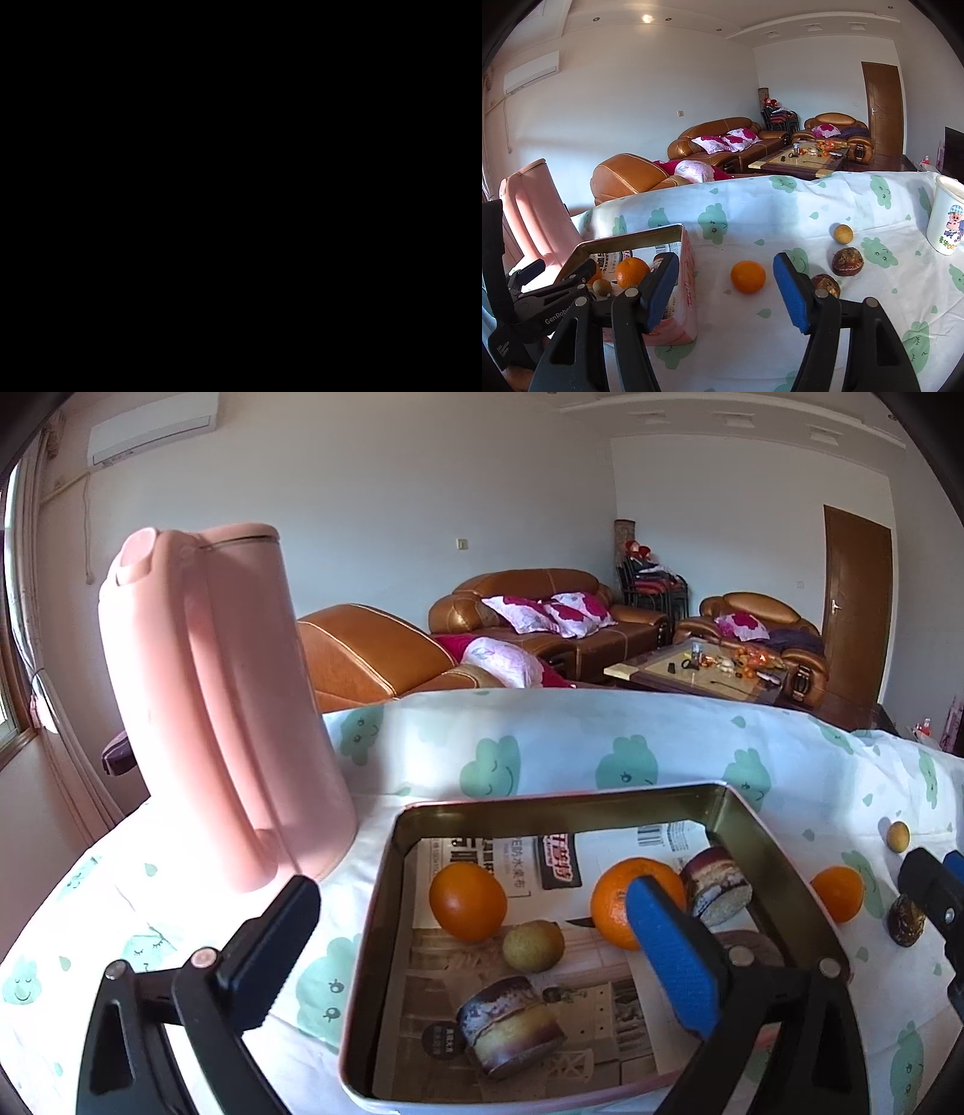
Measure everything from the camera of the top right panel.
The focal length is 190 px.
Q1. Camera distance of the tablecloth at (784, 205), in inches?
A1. Its depth is about 10.1 in.

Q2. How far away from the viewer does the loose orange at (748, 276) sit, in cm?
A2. Roughly 17.8 cm.

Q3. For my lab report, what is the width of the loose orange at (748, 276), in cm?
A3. It's about 3.8 cm across.

